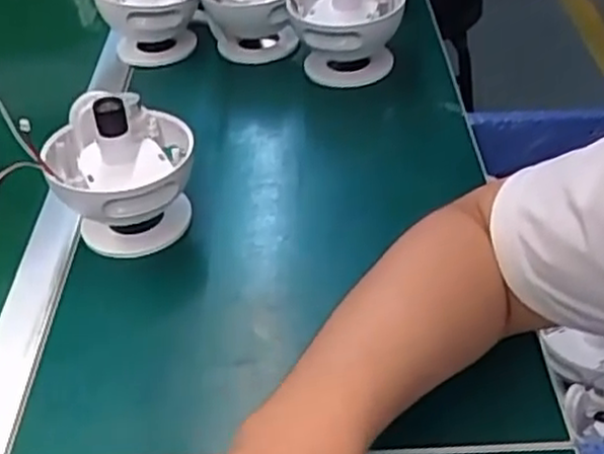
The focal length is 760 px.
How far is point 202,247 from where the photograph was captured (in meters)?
0.610

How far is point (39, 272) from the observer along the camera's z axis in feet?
2.094

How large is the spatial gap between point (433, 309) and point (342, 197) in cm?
26.8

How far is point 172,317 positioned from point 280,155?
0.229 metres

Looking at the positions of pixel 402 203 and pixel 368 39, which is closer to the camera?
pixel 402 203

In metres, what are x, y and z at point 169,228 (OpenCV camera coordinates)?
(-0.109, 0.001, 0.619)

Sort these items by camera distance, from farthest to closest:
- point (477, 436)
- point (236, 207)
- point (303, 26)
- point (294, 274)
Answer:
point (303, 26), point (236, 207), point (294, 274), point (477, 436)

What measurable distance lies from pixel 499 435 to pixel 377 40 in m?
0.443

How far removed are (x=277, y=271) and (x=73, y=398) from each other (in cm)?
18.7

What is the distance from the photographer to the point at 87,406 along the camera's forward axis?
1.550ft

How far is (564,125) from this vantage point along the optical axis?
3.291 feet

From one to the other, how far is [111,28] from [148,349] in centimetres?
49.3

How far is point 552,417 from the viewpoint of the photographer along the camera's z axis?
0.453 meters

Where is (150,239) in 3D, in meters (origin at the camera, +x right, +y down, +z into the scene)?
(-0.124, 0.010, 0.615)

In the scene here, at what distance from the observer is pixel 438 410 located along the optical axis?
45.6 cm

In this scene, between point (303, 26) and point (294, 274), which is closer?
point (294, 274)

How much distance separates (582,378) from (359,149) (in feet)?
1.108

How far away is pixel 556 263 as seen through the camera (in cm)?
41.5

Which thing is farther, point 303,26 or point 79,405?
point 303,26

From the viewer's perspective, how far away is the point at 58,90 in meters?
0.883

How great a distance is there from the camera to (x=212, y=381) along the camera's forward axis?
49.7cm

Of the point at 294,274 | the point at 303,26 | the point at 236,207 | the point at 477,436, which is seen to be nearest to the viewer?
the point at 477,436

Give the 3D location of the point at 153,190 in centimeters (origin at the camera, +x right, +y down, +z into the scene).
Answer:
(-11.1, -2.8, 56.4)
